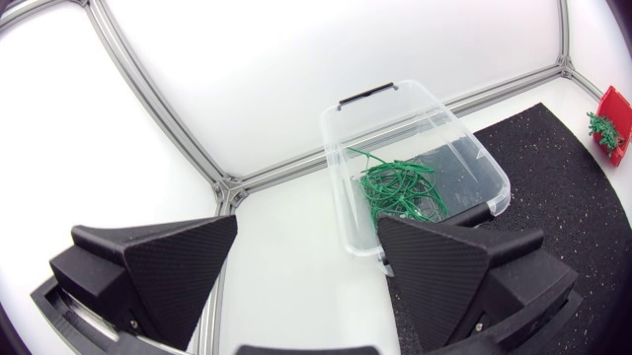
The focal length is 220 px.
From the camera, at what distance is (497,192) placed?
17.3 centimetres

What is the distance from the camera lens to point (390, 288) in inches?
11.45

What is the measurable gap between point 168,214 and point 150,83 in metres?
0.310

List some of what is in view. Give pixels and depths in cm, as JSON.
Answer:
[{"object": "bin", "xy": [474, 163], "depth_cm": 21.5}]

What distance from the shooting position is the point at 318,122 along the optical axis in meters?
0.541

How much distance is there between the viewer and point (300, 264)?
1.326 feet

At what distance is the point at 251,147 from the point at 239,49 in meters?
0.257

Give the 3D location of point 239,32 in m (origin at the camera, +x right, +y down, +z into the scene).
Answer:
(-0.137, -0.262, 0.386)

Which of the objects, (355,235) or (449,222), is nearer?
(449,222)

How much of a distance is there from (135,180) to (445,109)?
0.560 m

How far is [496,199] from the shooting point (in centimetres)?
15.3

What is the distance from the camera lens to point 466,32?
1.232 feet

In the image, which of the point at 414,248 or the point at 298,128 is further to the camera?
the point at 298,128

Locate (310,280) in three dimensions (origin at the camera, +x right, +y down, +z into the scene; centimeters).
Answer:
(0.7, 21.9, 37.0)

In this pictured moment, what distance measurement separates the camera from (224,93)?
1.554 ft

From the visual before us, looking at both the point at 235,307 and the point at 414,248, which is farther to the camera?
the point at 235,307

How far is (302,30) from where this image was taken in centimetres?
39.5

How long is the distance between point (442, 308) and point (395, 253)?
0.031 m
